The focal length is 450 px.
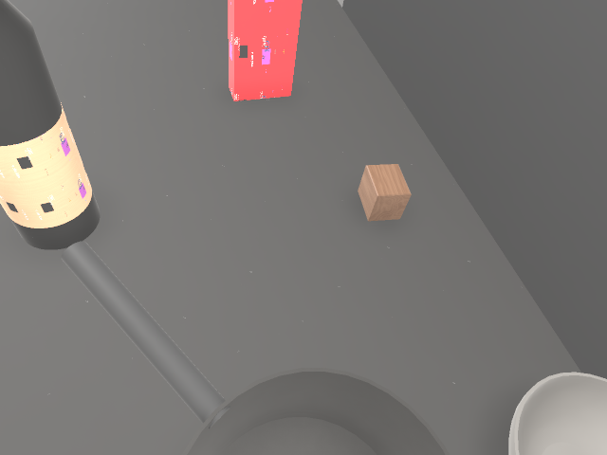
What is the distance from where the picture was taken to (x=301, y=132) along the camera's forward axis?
68.3cm

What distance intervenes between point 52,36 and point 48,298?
1.675ft

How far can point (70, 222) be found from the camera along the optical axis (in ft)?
1.60

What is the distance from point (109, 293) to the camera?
335 mm

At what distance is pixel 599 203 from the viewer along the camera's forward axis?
540mm

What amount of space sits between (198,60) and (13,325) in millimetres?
509

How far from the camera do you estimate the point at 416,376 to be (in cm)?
46.7

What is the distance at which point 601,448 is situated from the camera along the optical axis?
439 mm

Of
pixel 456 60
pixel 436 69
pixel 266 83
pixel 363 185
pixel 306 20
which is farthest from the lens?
pixel 306 20

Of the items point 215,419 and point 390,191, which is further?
point 390,191

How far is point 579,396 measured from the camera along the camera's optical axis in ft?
1.46

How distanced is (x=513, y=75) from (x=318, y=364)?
0.49m

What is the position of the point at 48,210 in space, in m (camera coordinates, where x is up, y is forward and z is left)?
(0.017, 0.459, 0.260)

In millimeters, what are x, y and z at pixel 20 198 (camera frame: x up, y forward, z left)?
(28, 437, 275)

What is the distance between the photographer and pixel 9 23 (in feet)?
1.11

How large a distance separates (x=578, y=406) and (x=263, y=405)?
316 millimetres

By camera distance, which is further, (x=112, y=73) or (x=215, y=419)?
(x=112, y=73)
